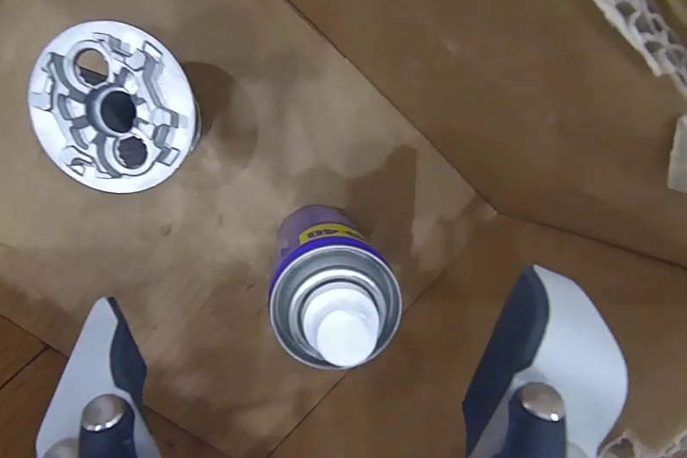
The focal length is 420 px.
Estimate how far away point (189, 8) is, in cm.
18.9
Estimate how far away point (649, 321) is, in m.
0.12
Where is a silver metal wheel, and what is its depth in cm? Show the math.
Position in the image: (112, 107)
Edges: (48, 44), (175, 170)
Span in pixels = sqrt((175 - 48)**2 + (170 - 44)**2) = 179 px
True span ~ 5.9 cm
Distance from the camera = focal length * true span / span in pixels = 420 * 5.9 / 179 = 13.8 cm
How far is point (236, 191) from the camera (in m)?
0.22
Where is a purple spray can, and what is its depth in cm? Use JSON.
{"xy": [335, 301], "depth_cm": 12.1}
